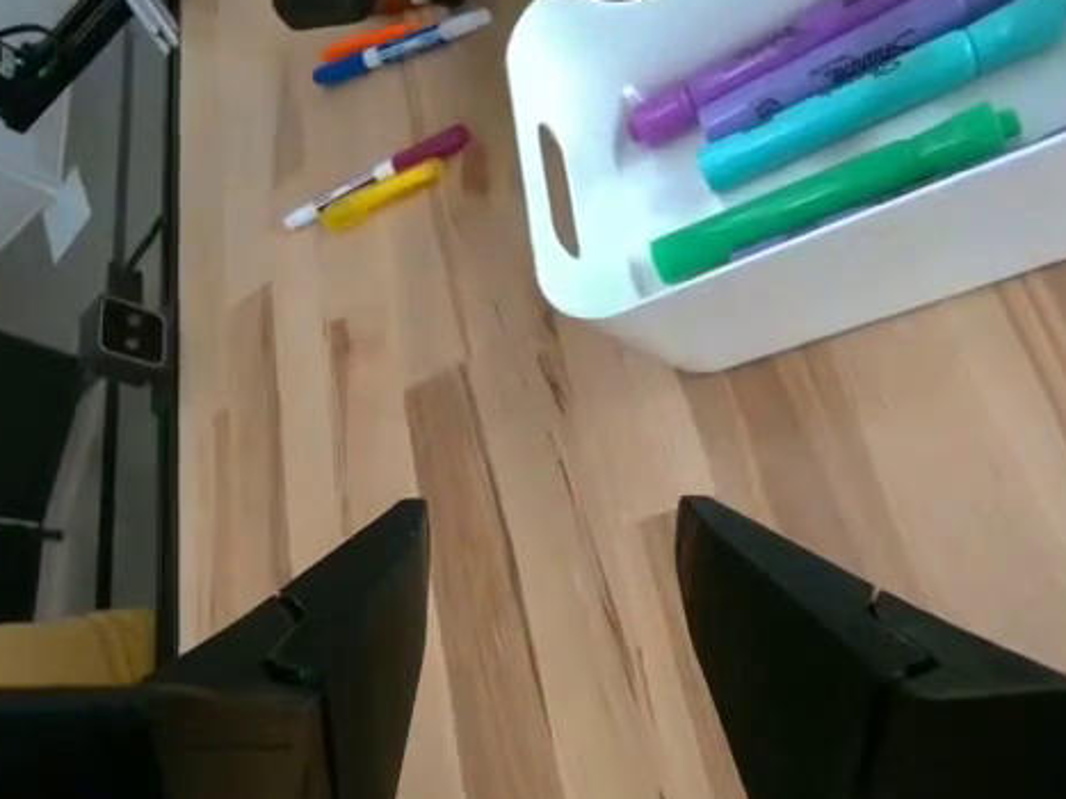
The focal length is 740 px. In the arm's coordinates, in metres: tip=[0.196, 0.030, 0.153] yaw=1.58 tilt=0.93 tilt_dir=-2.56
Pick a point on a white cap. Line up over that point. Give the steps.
White cap: pixel (307, 213)
Where the gripper would land: (836, 614)
Error right in the picture ≈ -0.254 m
Error up in the picture ≈ 0.244 m
Picture right, in the arm's axes = (cos(yaw), sin(yaw)) = (cos(1.58), sin(1.58)) = (-0.009, 1.000)
Picture up, in the arm's axes = (-sin(yaw), cos(yaw)) = (-1.000, -0.009)
Move = error right · picture right + error up · picture up = -0.254 · (-0.009, 1.000) + 0.244 · (-1.000, -0.009) = (-0.242, -0.256) m
Target = tip + move = (0.196, 0.030) + (-0.242, -0.256) = (-0.046, -0.226) m
Length of the move = √((-0.242)² + (-0.256)²) = 0.352 m
Lined up before the move (within 0.02 m)? 0.352 ≥ 0.02, so no
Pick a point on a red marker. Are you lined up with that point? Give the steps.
Red marker: pixel (443, 144)
Where the gripper would land: (836, 614)
Error right in the picture ≈ -0.149 m
Error up in the picture ≈ 0.244 m
Picture right, in the arm's axes = (cos(yaw), sin(yaw)) = (cos(1.58), sin(1.58)) = (-0.009, 1.000)
Picture up, in the arm's axes = (-sin(yaw), cos(yaw)) = (-1.000, -0.009)
Move = error right · picture right + error up · picture up = -0.149 · (-0.009, 1.000) + 0.244 · (-1.000, -0.009) = (-0.243, -0.151) m
Target = tip + move = (0.196, 0.030) + (-0.243, -0.151) = (-0.047, -0.121) m
Length of the move = √((-0.243)² + (-0.151)²) = 0.286 m
Lined up (within 0.02 m)? 0.286 ≥ 0.02, so no
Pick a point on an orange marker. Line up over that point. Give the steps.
Orange marker: pixel (364, 42)
Where the gripper would land: (836, 614)
Error right in the picture ≈ -0.211 m
Error up in the picture ≈ 0.351 m
Picture right, in the arm's axes = (cos(yaw), sin(yaw)) = (cos(1.58), sin(1.58)) = (-0.009, 1.000)
Picture up, in the arm's axes = (-sin(yaw), cos(yaw)) = (-1.000, -0.009)
Move = error right · picture right + error up · picture up = -0.211 · (-0.009, 1.000) + 0.351 · (-1.000, -0.009) = (-0.349, -0.214) m
Target = tip + move = (0.196, 0.030) + (-0.349, -0.214) = (-0.153, -0.184) m
Length of the move = √((-0.349)² + (-0.214)²) = 0.409 m
Lined up before the move (within 0.02 m)? 0.409 ≥ 0.02, so no
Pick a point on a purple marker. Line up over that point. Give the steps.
Purple marker: pixel (859, 55)
Where the gripper would land: (836, 614)
Error right in the picture ≈ 0.044 m
Error up in the picture ≈ 0.185 m
Picture right, in the arm's axes = (cos(yaw), sin(yaw)) = (cos(1.58), sin(1.58)) = (-0.009, 1.000)
Picture up, in the arm's axes = (-sin(yaw), cos(yaw)) = (-1.000, -0.009)
Move = error right · picture right + error up · picture up = 0.044 · (-0.009, 1.000) + 0.185 · (-1.000, -0.009) = (-0.185, 0.042) m
Target = tip + move = (0.196, 0.030) + (-0.185, 0.042) = (0.011, 0.072) m
Length of the move = √((-0.185)² + 0.042²) = 0.190 m
Lined up before the move (within 0.02 m)? 0.190 ≥ 0.02, so no
